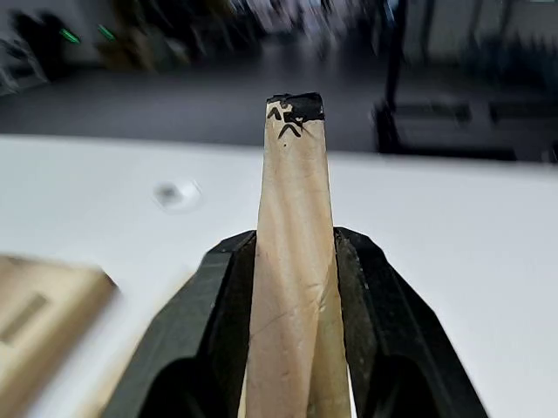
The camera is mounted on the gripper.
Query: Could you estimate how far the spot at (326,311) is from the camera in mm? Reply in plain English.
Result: Maybe 78 mm.
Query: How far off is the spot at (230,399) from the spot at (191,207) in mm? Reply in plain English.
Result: Around 305 mm.
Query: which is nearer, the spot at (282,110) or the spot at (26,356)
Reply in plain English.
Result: The spot at (282,110), by the look of it.
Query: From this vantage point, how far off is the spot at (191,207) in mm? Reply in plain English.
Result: Approximately 340 mm.
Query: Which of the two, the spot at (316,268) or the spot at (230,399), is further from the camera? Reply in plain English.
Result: I'd go with the spot at (316,268).
